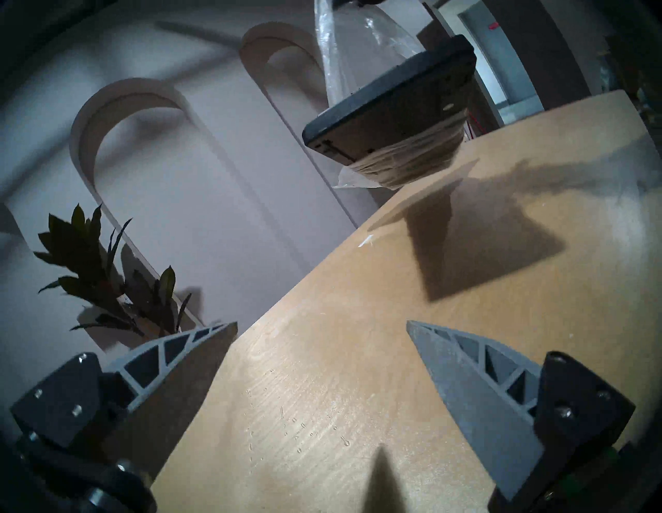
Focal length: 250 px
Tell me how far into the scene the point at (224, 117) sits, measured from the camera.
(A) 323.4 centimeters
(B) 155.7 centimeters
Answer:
B
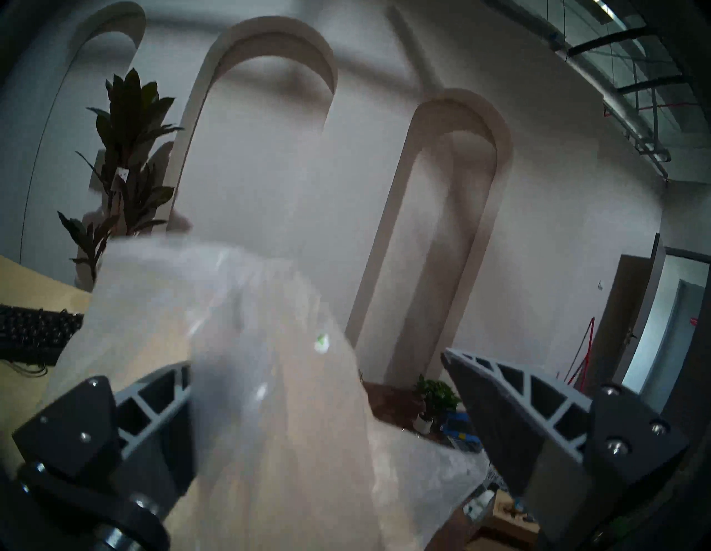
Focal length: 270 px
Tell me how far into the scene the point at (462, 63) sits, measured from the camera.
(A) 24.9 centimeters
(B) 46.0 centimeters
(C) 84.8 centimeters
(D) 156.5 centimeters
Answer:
D
